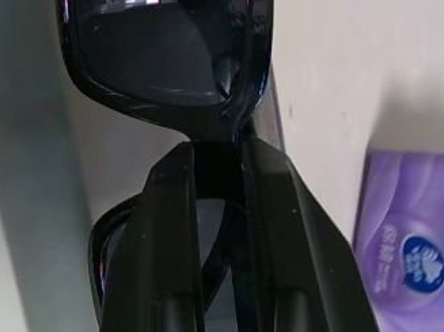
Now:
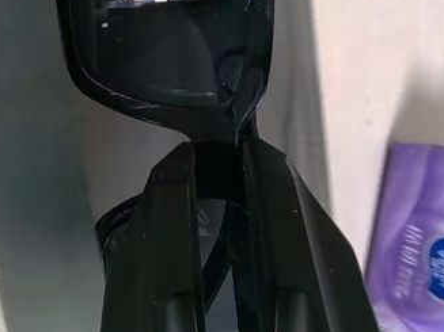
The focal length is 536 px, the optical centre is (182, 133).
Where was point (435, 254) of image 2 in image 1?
[408, 251]
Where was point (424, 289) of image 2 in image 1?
[399, 283]
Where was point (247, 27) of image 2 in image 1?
moved
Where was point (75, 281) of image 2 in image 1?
[80, 275]
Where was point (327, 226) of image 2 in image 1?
on the gripper
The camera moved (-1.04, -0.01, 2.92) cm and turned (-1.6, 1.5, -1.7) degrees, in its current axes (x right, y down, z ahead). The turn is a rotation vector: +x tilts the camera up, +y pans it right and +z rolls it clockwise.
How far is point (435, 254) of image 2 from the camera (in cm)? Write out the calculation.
Match in image 1: (408, 251)
Lens distortion: small
Corrected for the turn = (408, 251) rotated by (1.6, -1.5, 1.7) degrees = (387, 241)
Disparity in x = 387 - 435 = -48 px
Pixels from centre = 387 - 182 = 205 px
Depth = (focal length × move right - pixels from centre × move ahead) / disparity = (536 × (-1.04) - 205 × 2.92) / (-48) = (-557.44 - 598.6) / (-48) = -1156.04 / (-48) = 24.1 cm
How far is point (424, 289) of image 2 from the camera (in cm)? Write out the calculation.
Match in image 1: (399, 283)
Lens distortion: small
Corrected for the turn = (399, 283) rotated by (1.6, -1.5, 1.7) degrees = (377, 272)
Disparity in x = 377 - 424 = -47 px
Pixels from centre = 377 - 182 = 195 px
Depth = (focal length × move right - pixels from centre × move ahead) / disparity = (536 × (-1.04) - 195 × 2.92) / (-47) = (-557.44 - 569.4) / (-47) = -1126.84 / (-47) = 24.0 cm
